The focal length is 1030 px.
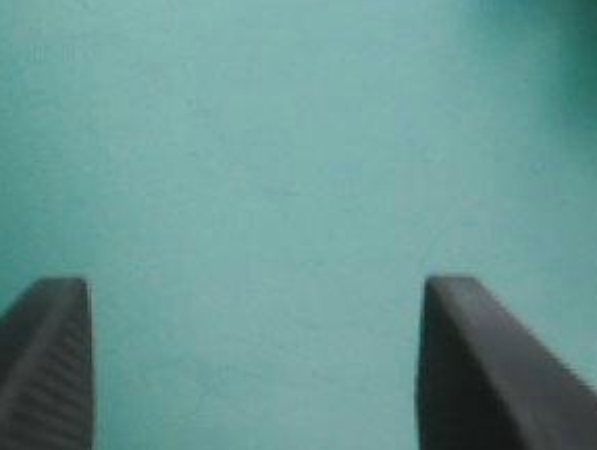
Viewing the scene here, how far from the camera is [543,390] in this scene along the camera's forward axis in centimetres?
9.4

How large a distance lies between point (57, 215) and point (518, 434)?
35.8cm

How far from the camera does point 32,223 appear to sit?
42.4 cm

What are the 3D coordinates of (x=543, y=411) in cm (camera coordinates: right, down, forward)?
(2.0, 1.5, 9.0)

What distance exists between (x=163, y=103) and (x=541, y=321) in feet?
0.60

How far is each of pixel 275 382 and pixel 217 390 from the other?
23mm

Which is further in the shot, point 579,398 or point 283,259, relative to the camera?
point 283,259

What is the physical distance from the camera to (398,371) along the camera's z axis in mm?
421

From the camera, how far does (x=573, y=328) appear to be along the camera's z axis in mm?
433

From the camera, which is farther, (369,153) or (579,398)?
(369,153)

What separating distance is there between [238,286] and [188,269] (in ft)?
0.07

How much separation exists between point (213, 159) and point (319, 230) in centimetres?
5.4

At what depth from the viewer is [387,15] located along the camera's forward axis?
0.47 meters

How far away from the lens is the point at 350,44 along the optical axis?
462mm

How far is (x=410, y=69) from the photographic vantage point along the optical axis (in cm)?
46.1

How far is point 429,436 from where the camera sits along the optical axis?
0.391 feet

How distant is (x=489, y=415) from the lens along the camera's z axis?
95mm

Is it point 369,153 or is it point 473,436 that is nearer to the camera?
point 473,436

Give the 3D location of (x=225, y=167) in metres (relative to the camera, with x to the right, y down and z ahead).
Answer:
(-0.031, -0.024, 0.439)

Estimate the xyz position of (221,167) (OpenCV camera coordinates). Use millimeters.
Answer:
(-33, -24, 439)

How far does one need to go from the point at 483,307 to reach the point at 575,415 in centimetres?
2.2
